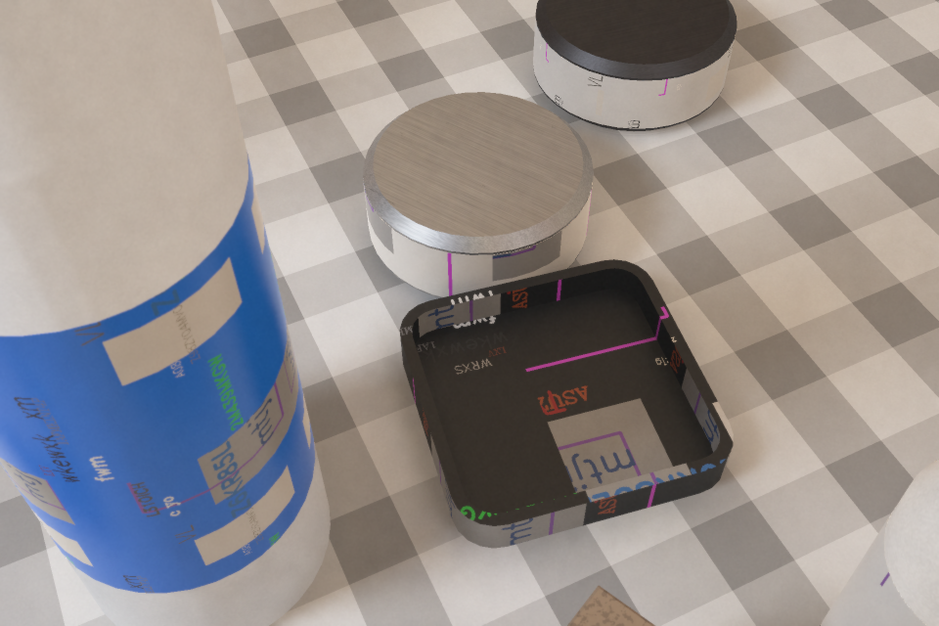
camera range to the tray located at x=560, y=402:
35.5 cm
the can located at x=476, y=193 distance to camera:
37.3 cm
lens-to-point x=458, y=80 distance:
46.7 cm
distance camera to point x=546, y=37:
43.5 cm
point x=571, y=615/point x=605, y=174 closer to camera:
point x=571, y=615
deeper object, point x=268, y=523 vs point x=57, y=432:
point x=268, y=523
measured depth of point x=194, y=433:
22.7 cm
